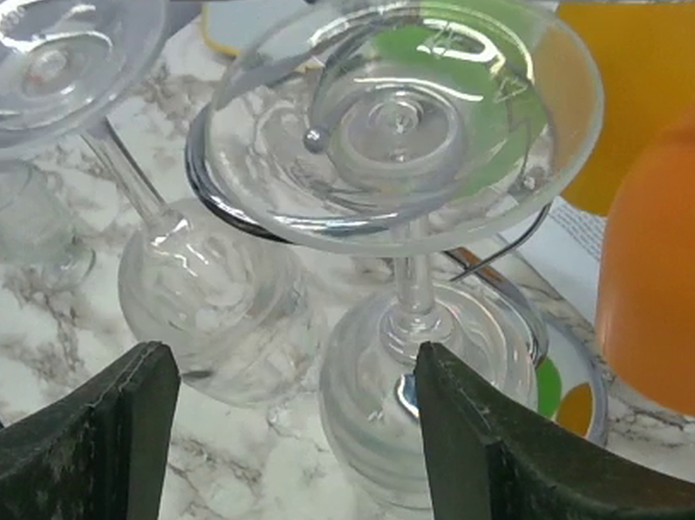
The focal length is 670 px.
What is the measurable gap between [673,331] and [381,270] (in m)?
0.324

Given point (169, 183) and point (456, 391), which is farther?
point (169, 183)

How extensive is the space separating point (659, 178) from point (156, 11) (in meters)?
0.155

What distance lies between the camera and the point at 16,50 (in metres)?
0.169

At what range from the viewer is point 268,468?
17.91 inches

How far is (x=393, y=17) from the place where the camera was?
192mm

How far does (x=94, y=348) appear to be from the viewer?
0.561 meters

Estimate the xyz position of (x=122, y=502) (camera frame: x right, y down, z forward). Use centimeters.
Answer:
(-3.6, 3.9, 10.4)

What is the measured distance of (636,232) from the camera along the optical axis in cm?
21.8

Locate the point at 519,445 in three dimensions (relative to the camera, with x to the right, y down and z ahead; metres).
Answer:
(0.022, 0.024, 0.086)

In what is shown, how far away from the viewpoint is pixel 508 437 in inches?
3.49

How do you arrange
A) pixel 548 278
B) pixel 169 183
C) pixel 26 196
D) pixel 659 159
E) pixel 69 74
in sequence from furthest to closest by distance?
pixel 169 183, pixel 26 196, pixel 548 278, pixel 659 159, pixel 69 74

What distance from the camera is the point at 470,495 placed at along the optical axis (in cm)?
9.4

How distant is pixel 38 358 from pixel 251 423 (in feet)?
0.730

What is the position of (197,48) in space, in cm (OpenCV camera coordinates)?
(-18.5, -26.1, 81.9)

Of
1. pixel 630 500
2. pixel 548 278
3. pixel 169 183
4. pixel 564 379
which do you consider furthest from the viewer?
pixel 169 183

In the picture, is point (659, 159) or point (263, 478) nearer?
point (659, 159)

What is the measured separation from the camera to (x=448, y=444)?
0.360ft

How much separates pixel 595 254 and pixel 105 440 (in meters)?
0.449

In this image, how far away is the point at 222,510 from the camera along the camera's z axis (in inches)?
17.47

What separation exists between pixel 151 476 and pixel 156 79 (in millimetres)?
750

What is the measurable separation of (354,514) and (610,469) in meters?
0.372

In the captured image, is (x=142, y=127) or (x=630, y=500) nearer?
(x=630, y=500)
